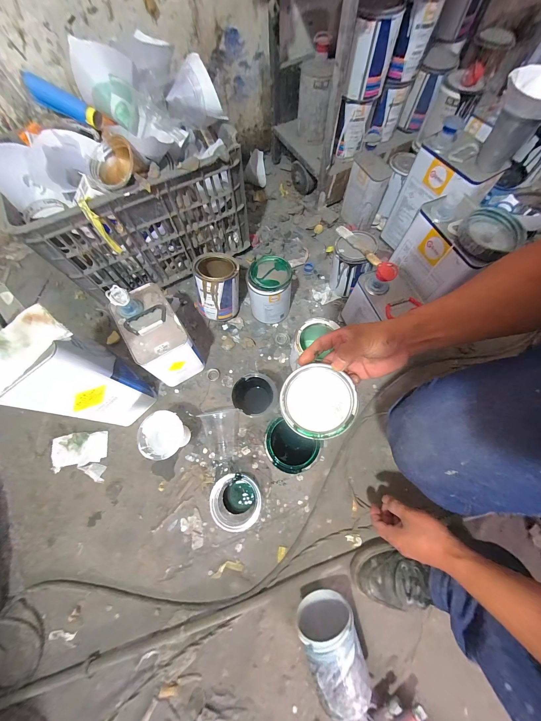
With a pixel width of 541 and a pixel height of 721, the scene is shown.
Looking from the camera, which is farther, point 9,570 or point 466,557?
point 9,570

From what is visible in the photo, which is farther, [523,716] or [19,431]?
[19,431]

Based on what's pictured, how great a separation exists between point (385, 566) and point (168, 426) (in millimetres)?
479

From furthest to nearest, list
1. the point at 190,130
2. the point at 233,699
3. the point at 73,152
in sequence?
the point at 190,130 → the point at 73,152 → the point at 233,699

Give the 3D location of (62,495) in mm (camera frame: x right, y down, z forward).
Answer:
(-463, 302, 554)

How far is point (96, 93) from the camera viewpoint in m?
0.450

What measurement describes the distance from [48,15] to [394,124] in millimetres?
848

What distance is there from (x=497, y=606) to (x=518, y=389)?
239 millimetres

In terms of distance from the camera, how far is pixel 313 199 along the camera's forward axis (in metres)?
0.843

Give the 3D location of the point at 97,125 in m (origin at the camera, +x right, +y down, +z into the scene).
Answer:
(-0.375, -0.512, 0.540)

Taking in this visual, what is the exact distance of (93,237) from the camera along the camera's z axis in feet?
1.733

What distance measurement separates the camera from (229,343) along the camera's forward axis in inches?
25.87

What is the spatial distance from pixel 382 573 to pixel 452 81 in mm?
1126

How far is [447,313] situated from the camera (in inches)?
12.11

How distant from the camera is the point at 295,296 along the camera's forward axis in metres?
0.719

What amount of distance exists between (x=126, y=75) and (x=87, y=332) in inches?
22.26

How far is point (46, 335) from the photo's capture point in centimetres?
33.2

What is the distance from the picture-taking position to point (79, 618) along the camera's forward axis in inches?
18.95

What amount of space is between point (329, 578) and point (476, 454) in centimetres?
39.9

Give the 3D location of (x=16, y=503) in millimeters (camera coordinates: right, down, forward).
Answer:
(-582, 327, 568)

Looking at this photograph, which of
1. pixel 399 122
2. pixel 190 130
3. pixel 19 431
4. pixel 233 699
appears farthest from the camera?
pixel 399 122

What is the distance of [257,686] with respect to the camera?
1.453 feet

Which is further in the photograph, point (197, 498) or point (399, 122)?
point (399, 122)
